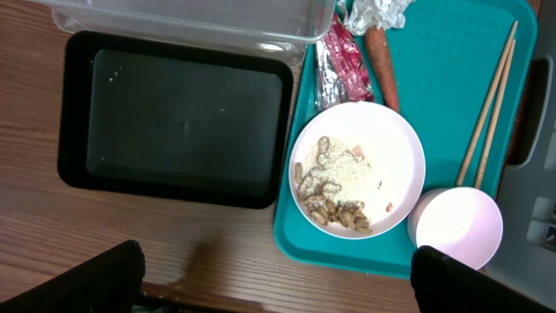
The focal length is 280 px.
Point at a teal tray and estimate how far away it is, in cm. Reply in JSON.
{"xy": [446, 47], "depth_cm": 38.9}
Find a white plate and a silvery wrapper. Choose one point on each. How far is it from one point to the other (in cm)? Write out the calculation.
White plate: at (361, 122), depth ~ 38.2 cm
Silvery wrapper: at (379, 13), depth ~ 34.9 cm
Difference across the image ~ 13.2 cm
Depth difference = 38.2 - 34.9 = 3.3 cm
Distance = sqrt(difference across the image**2 + depth difference**2) = sqrt(13.2**2 + 3.3**2) = 13.6 cm
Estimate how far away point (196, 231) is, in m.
0.39
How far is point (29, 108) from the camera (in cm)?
36.3
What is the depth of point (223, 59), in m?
0.36
